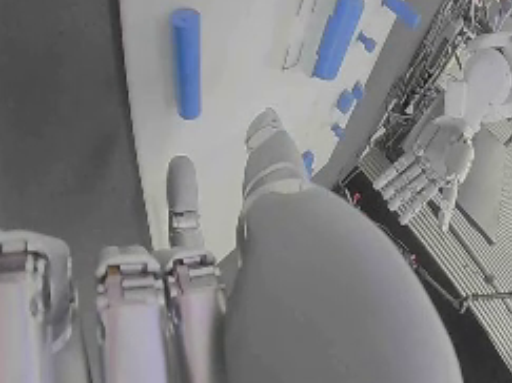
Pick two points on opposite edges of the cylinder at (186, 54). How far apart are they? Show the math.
True size ~ 5.0 cm
Edge pixels: (184, 9), (189, 118)
Size in the image = sqrt((189 - 184)**2 + (118 - 9)**2) = 109 px
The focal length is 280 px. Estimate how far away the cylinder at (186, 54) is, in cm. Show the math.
Distance from the camera = focal length * true size / size in the image = 280 * 5.0 / 109 = 12.8 cm
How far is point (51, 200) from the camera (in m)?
0.134
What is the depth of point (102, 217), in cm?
17.8
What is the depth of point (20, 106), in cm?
9.2
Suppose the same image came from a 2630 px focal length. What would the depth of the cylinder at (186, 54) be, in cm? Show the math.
Distance from the camera = focal length * true size / size in the image = 2630 * 5.0 / 109 = 120.6 cm
